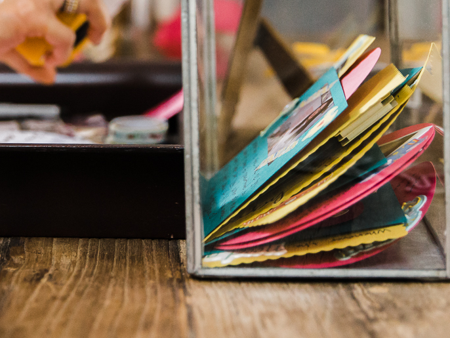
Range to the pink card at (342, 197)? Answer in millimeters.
Roughly 505 millimeters.
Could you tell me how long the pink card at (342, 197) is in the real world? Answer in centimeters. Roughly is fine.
Roughly 13 centimeters.
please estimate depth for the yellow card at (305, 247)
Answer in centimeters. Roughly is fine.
Roughly 52 centimeters.
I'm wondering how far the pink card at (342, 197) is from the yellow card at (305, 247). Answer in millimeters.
Roughly 39 millimeters.
